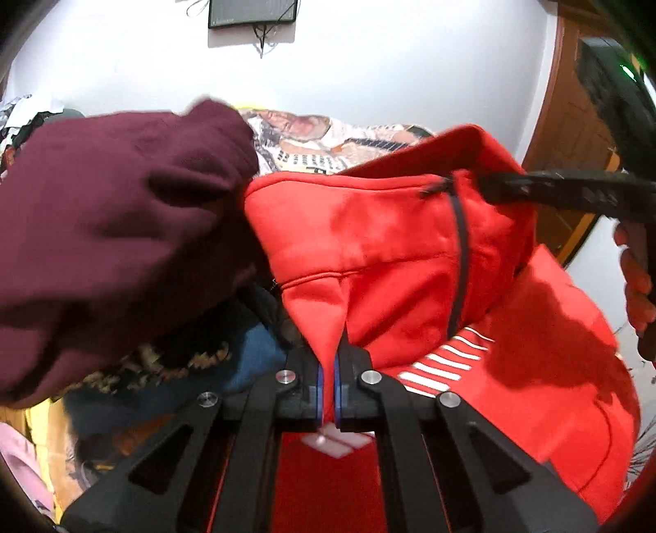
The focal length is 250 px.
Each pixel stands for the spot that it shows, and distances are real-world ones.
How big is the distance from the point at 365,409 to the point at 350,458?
114 mm

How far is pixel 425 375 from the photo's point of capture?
16.7 centimetres

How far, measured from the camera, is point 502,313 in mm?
204

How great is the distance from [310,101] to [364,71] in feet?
1.052

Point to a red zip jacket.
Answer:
(390,246)

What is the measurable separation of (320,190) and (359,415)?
0.103m

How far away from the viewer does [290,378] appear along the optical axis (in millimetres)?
81

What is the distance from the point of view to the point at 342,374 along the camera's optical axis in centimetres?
8.5

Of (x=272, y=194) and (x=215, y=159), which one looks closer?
(x=215, y=159)

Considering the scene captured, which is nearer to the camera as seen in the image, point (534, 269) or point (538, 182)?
point (538, 182)

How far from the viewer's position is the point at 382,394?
0.073 meters

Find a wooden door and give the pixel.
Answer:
(574, 123)

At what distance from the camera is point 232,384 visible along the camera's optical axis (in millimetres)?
154

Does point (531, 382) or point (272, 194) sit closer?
point (272, 194)

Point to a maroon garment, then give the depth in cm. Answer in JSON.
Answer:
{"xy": [115, 222], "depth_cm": 6.1}

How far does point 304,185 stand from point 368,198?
0.041 m

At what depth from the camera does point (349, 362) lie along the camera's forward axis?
0.300 ft

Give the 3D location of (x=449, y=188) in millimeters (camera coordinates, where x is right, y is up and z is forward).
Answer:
(82, 52, 153)

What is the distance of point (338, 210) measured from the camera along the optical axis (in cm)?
12.8

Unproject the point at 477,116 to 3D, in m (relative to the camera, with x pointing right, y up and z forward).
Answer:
(0.977, 0.986, 1.241)
